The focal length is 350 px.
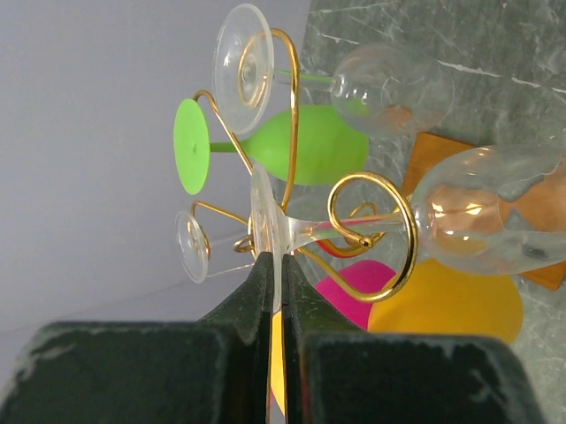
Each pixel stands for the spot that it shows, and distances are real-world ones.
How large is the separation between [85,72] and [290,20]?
354 millimetres

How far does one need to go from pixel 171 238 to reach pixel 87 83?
1.058 ft

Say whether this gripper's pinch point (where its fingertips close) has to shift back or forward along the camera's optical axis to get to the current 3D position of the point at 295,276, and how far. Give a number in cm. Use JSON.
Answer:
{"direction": "back", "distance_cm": 4.0}

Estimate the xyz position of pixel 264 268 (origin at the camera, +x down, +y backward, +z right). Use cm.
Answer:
(1.8, -11.8, -0.6)

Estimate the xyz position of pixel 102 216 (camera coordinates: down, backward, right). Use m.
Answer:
(0.005, -0.599, -0.313)

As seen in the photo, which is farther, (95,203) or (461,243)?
(95,203)

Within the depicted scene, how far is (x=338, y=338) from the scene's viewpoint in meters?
0.033

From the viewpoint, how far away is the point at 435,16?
441 millimetres

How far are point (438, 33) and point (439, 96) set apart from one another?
23.6 centimetres

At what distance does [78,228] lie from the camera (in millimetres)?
584

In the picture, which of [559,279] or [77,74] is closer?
[559,279]

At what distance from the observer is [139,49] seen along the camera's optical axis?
50.8 centimetres

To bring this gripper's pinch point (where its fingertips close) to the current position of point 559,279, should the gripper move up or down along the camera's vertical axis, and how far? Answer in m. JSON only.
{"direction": "down", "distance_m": 0.049}

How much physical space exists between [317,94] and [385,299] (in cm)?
55.6

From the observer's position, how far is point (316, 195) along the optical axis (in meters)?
0.663

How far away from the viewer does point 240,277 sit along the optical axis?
0.834 m

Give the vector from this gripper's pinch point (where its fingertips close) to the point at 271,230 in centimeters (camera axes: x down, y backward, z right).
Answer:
(-1.2, -0.9, -0.6)

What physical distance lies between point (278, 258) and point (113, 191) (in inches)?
21.35

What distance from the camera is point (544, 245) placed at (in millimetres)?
162

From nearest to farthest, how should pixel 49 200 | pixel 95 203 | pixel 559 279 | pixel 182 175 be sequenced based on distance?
pixel 182 175 → pixel 559 279 → pixel 49 200 → pixel 95 203

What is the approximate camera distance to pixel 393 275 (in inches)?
12.99

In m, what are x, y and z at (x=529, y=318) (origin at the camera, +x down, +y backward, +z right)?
(0.122, -0.400, 0.289)

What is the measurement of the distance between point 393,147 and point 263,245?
1.348 ft

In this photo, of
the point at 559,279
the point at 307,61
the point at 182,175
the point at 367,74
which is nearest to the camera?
the point at 367,74

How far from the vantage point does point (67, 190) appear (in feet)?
1.790

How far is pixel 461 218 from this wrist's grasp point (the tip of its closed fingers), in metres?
0.085

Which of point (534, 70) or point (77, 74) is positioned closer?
point (534, 70)
